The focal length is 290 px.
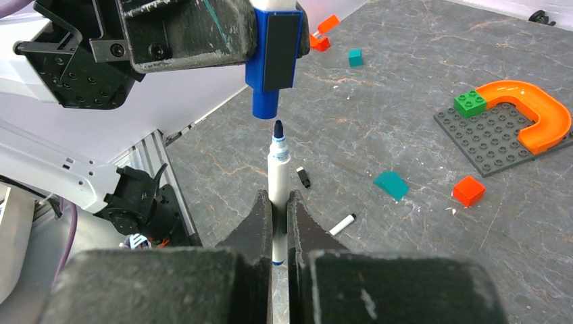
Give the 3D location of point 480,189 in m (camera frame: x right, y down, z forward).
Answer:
(0.244, 0.033, 0.362)

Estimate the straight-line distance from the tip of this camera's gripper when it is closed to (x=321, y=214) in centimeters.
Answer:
31.1

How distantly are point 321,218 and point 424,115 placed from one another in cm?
24.3

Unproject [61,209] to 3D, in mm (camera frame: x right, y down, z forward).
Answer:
(-540, 113, 698)

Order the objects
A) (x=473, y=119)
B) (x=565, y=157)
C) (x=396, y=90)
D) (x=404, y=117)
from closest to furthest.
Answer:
(x=565, y=157), (x=473, y=119), (x=404, y=117), (x=396, y=90)

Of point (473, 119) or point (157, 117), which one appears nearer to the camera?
point (473, 119)

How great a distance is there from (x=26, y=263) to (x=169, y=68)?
770 millimetres

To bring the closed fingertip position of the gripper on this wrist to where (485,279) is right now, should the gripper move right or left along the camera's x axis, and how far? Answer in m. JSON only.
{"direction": "right", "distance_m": 0.024}

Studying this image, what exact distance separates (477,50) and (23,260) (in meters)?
1.009

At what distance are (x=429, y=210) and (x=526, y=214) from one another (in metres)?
0.106

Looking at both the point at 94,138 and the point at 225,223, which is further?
the point at 94,138

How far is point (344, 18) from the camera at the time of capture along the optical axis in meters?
0.732

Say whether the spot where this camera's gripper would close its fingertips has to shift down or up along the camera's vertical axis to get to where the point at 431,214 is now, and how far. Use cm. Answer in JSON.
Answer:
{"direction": "down", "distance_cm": 5.3}

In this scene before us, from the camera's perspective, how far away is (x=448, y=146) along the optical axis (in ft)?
1.431

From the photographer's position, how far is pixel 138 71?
132mm

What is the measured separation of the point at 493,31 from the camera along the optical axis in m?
0.533

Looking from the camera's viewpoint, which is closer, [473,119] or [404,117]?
[473,119]

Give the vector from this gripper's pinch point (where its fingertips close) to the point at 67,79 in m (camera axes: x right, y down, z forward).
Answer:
(-0.168, -0.082, 0.076)

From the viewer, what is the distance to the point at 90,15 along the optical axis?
21.2 cm

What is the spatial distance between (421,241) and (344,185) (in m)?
0.137

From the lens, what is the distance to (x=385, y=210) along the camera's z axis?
417 mm

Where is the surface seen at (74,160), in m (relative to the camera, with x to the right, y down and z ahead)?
(-0.283, -0.003, 0.389)

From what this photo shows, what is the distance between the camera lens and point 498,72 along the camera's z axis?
47.8 cm

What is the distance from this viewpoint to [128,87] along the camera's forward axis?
0.800 ft

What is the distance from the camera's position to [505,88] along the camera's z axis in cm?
42.6

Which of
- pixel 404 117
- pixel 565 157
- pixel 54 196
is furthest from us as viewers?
pixel 54 196

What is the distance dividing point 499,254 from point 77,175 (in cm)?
53.7
